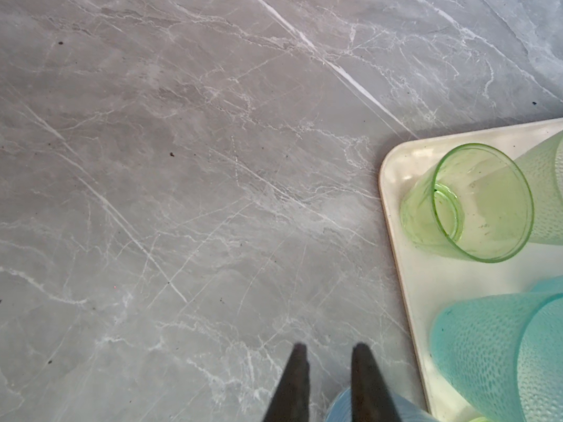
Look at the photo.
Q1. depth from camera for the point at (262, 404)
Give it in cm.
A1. about 27.1 cm

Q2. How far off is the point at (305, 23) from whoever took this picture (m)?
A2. about 0.319 m

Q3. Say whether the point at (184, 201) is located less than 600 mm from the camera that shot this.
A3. yes

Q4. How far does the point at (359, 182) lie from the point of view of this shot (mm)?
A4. about 298 mm

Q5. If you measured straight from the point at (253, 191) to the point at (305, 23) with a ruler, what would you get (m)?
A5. about 0.159 m

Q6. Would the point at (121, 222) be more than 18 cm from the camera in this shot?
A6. yes

